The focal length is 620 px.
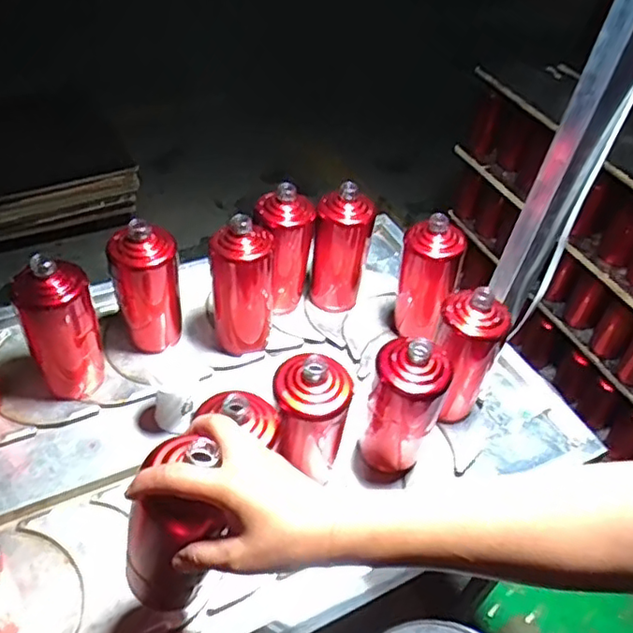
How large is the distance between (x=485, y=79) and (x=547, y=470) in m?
1.20

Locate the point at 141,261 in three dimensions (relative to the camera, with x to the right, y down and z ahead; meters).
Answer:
(-0.216, -0.068, 0.763)

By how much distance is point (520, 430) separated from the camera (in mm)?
835

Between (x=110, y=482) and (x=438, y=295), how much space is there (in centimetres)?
51.8

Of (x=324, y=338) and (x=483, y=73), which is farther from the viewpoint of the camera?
(x=483, y=73)

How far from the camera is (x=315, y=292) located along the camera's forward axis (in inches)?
37.76

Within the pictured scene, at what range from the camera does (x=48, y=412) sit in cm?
77.6

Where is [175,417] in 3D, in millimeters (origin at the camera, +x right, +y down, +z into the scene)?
(-168, 120, 737)

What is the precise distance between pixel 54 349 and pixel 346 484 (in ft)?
1.28

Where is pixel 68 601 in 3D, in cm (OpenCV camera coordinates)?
(-25.0, 28.8, 62.3)

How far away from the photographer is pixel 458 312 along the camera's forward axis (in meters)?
0.72

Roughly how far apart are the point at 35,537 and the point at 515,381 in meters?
0.65

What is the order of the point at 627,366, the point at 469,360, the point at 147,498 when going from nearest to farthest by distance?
the point at 147,498, the point at 469,360, the point at 627,366

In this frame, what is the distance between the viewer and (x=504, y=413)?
84.7 cm

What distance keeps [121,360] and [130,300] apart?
4.23 inches

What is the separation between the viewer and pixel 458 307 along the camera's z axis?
72.1 cm

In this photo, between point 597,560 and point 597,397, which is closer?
point 597,560

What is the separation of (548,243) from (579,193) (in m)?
0.12

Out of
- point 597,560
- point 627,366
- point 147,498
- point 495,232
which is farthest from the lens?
point 495,232

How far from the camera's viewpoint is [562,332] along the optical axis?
164.6cm

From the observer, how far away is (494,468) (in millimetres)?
787

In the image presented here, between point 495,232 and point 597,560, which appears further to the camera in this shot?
point 495,232

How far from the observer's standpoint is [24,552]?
0.66 metres
